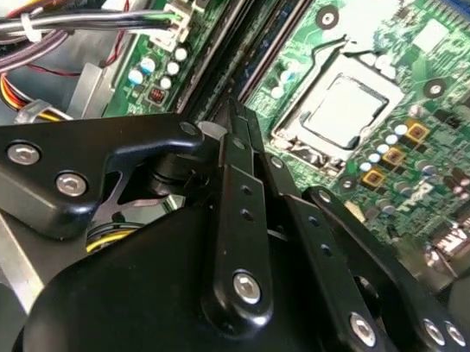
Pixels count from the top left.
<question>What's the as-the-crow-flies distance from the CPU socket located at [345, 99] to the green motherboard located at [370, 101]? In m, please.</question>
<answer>~0.014 meters</answer>
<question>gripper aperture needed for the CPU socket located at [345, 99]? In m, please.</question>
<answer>~0.065 meters</answer>
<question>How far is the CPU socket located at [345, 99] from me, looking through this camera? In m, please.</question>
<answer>~0.188 meters</answer>
